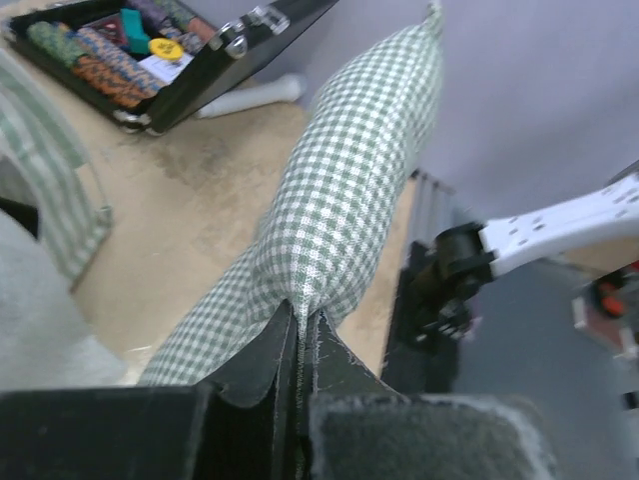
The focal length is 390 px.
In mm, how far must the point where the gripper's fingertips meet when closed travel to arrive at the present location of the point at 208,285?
353

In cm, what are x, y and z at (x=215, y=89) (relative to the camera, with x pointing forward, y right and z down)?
(48.2, -13.8, -19.1)

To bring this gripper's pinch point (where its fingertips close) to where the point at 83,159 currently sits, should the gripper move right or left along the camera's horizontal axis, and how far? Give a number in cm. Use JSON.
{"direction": "left", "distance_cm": 19.5}

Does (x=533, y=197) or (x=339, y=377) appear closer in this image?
(x=339, y=377)

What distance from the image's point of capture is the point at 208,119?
2.035ft

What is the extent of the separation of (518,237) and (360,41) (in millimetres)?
423

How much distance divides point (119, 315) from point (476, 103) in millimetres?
646

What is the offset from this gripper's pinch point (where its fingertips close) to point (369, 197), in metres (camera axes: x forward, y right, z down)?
(0.010, 0.026, -0.043)

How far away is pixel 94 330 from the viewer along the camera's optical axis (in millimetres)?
391

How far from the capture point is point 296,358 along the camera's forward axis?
9.3 centimetres

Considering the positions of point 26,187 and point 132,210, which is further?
point 132,210

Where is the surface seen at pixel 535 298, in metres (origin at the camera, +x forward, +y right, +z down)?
(0.766, 0.416, 0.109)

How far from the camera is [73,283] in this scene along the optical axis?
40.3cm

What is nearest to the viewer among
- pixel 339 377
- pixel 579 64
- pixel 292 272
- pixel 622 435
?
pixel 339 377

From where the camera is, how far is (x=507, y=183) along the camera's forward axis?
78.1 cm

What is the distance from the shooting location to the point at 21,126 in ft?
0.86

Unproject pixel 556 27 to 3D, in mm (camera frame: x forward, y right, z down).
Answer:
(572, 343, -320)

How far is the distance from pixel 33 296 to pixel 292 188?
0.26 metres

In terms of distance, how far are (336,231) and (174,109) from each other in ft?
1.34

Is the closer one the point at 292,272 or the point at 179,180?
the point at 292,272

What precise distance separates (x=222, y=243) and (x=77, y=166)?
209 mm

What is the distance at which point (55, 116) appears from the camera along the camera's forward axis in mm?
278

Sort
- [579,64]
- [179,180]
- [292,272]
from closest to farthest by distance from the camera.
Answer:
1. [292,272]
2. [179,180]
3. [579,64]

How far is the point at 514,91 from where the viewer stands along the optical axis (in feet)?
2.15

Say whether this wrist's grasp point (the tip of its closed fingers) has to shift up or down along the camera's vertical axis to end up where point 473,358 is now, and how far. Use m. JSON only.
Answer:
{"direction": "down", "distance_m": 0.155}

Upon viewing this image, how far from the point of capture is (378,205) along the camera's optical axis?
0.16 m

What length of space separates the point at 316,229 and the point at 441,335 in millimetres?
512
